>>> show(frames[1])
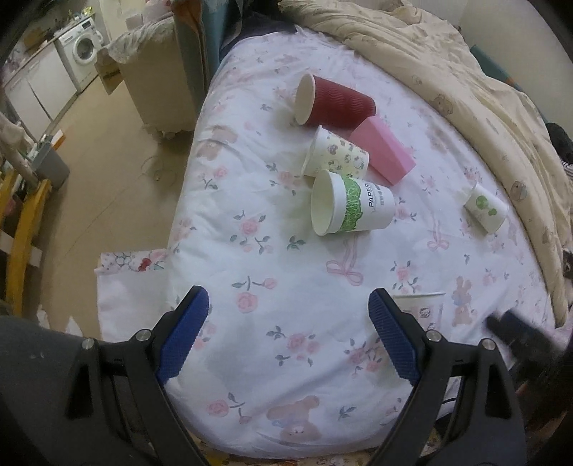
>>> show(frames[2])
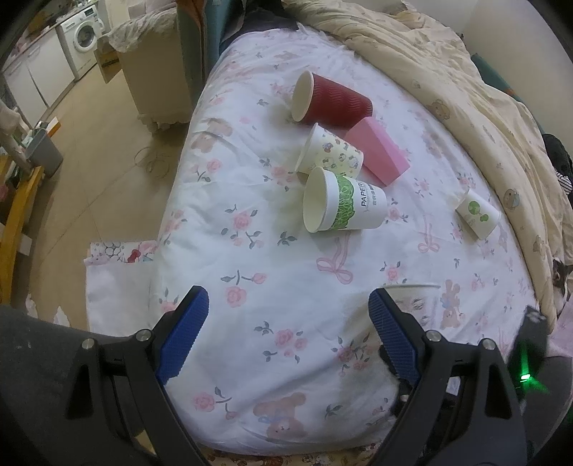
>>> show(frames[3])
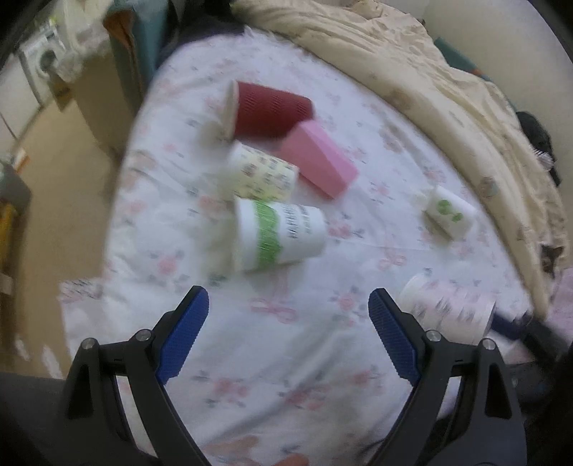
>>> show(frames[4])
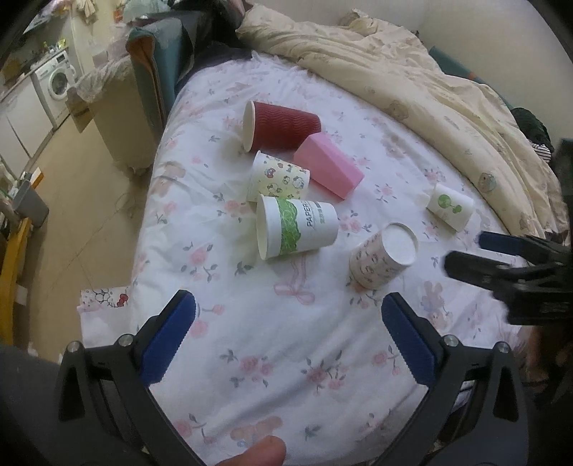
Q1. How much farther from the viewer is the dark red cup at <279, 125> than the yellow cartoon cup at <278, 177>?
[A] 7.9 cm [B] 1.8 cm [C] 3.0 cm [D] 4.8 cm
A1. [D]

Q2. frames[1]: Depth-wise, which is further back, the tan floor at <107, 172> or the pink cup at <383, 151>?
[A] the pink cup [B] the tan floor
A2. [B]

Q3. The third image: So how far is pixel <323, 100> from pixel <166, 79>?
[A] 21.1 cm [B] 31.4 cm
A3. [B]

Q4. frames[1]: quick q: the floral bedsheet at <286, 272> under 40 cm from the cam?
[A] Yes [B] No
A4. [A]

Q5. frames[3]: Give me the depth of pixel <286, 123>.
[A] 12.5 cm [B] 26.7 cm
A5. [B]

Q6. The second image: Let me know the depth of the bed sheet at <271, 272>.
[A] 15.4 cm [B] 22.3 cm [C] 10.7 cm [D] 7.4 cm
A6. [B]

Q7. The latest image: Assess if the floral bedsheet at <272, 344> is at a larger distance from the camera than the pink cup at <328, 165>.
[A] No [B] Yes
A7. [A]

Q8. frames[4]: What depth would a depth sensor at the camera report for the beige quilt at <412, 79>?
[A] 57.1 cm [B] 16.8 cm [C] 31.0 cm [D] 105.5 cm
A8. [A]

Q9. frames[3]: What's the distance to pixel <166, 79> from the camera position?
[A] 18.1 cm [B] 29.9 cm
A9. [B]

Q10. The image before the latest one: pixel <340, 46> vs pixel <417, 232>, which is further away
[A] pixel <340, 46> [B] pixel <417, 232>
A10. [A]

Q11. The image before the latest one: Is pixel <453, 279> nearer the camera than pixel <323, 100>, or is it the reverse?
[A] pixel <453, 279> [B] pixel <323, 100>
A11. [A]

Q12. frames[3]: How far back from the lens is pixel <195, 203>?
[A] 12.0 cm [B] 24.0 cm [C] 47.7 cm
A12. [B]

